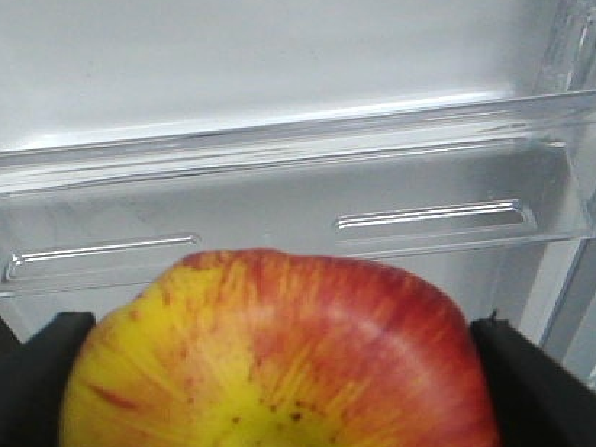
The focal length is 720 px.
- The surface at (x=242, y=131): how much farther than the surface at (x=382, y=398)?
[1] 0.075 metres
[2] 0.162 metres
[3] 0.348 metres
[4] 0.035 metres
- 2
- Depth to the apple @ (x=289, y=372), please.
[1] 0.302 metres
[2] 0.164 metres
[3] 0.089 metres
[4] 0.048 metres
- 3
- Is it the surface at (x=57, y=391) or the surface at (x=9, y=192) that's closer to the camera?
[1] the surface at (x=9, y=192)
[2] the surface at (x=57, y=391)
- 2
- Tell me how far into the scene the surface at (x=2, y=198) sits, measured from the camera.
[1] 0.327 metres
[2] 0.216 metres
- 1
